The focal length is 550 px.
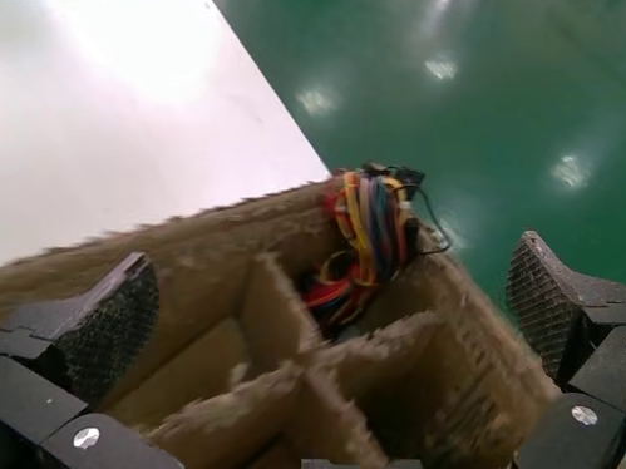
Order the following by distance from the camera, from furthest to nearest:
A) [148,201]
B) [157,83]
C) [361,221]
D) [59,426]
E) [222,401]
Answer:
[157,83] > [148,201] > [361,221] > [222,401] > [59,426]

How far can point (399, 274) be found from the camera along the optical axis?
33.9 cm

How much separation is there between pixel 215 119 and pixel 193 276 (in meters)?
0.511

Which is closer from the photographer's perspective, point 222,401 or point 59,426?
point 59,426

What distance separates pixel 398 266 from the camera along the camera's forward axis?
13.06 inches

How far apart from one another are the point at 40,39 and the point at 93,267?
747 mm

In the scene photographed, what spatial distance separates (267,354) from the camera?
13.70 inches

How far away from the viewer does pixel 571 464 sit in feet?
0.239

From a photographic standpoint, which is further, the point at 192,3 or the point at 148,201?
the point at 192,3

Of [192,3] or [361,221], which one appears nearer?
[361,221]

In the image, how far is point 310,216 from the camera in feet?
1.121

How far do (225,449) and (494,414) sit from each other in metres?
0.143

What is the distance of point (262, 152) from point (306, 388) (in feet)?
1.715

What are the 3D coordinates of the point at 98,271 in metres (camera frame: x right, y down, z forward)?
(-0.113, 0.019, 0.284)

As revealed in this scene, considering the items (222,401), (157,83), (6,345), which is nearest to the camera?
(6,345)

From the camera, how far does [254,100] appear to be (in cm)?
83.1

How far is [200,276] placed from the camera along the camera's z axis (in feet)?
1.078

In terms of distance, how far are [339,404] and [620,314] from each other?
0.178 meters

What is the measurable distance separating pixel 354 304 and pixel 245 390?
0.350ft

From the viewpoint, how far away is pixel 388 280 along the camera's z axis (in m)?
0.338

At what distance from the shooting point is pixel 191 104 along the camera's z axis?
2.642 feet

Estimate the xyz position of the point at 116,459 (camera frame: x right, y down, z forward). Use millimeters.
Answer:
(-26, 30, 72)

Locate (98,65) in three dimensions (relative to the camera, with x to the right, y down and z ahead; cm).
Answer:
(-33.8, -26.5, 83.7)
